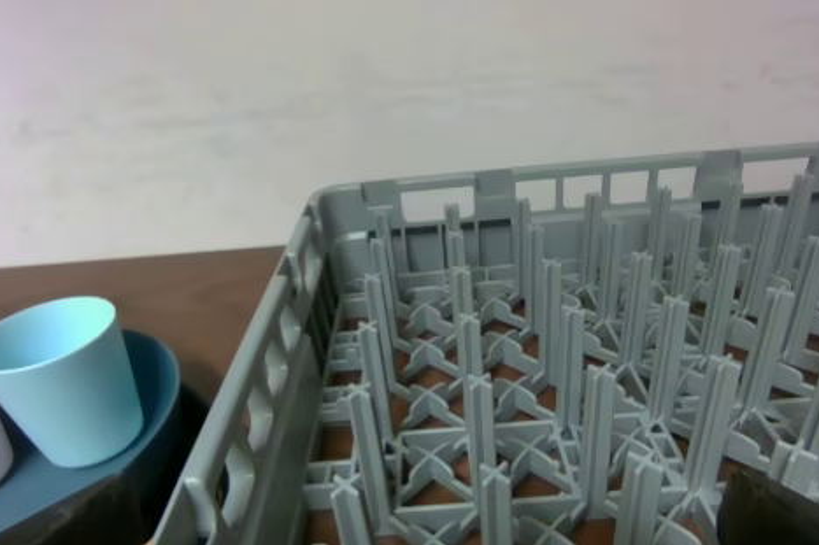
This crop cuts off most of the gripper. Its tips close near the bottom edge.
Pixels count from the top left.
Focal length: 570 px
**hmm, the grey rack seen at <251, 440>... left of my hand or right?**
Confirmed: left.

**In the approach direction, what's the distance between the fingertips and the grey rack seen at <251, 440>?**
Estimated 5.6 inches.

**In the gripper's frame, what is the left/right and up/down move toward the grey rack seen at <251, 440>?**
It's 3.3 inches to the left and 3.6 inches down.

